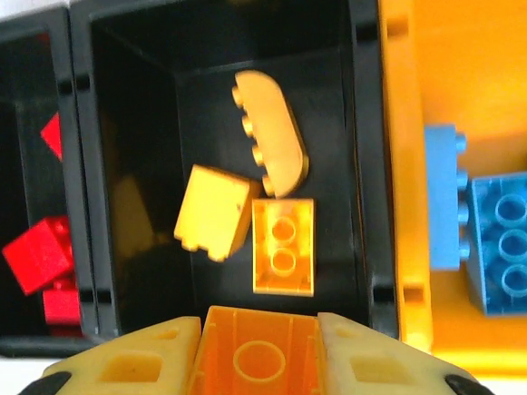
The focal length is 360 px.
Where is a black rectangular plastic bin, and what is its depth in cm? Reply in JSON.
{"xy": [159, 53], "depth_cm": 18.3}
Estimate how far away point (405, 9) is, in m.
0.115
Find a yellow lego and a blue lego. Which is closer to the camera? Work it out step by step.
Yellow lego: pixel (213, 221), depth ≈ 18.3 cm
Blue lego: pixel (444, 143), depth ≈ 15.6 cm
Comparison: 15.6 < 18.3
Closer: blue lego
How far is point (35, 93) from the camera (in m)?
0.229
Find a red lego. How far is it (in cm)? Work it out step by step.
Pixel: (40, 257)
Edges: (31, 228), (56, 278)
Span in pixels = √((56 − 31)² + (278 − 228)²) = 56 px
Actual span ≈ 3.4 cm
Distance = focal length × actual span ÷ span in pixels = 360 × 3.4 ÷ 56 = 21.9 cm
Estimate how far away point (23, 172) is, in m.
0.247
